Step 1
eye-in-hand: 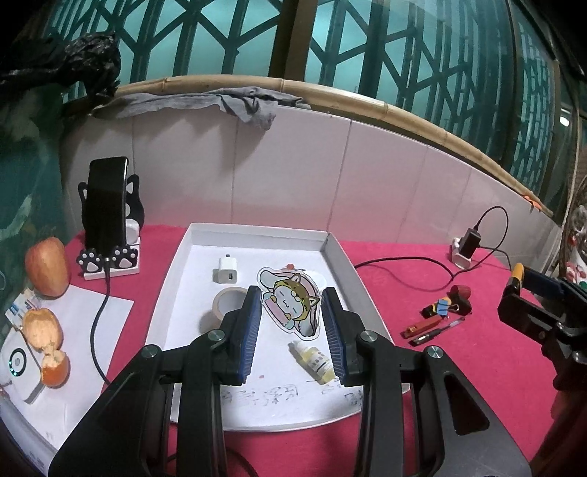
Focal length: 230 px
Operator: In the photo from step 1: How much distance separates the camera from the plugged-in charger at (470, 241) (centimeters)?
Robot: Looking through the camera, the plugged-in charger at (470, 241) is about 43.3 cm away.
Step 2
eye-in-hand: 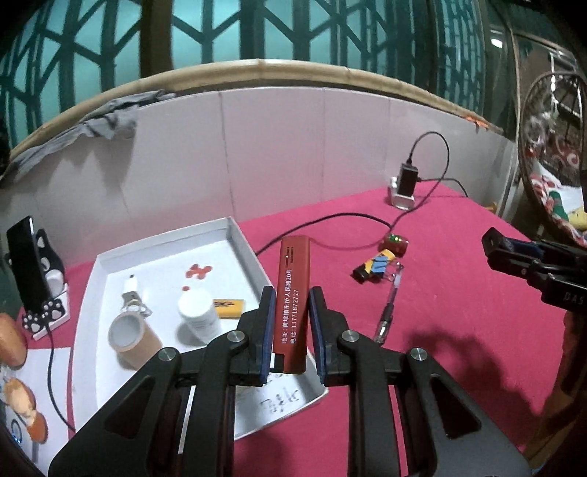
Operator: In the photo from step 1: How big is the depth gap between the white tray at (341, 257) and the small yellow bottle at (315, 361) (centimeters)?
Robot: From the viewpoint, the white tray at (341, 257) is farther than the small yellow bottle at (315, 361) by approximately 15.4 cm.
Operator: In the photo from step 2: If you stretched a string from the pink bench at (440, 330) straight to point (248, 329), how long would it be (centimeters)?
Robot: The pink bench at (440, 330) and point (248, 329) sit about 26.3 cm from each other.
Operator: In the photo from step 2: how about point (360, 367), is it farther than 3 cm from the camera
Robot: Yes
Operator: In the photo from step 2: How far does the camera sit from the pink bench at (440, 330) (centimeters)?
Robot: Looking through the camera, the pink bench at (440, 330) is about 22.7 cm away.
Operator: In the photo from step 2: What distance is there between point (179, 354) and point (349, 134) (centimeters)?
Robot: The real-world distance between point (179, 354) and point (349, 134) is approximately 48.8 cm.
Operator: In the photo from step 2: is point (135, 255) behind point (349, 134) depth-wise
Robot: No
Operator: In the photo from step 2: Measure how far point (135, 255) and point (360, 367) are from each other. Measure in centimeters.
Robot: Straight-line distance, point (135, 255) to point (360, 367): 37.3 cm.
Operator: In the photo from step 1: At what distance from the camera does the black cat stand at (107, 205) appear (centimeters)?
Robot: The black cat stand at (107, 205) sits 25.9 cm from the camera.
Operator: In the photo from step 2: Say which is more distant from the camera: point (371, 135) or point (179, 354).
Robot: Of point (371, 135) and point (179, 354), the one sitting further away is point (371, 135).
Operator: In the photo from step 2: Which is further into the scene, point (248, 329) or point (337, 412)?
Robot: Comparing how far point (248, 329) and point (337, 412) are from the camera, the farther is point (337, 412).
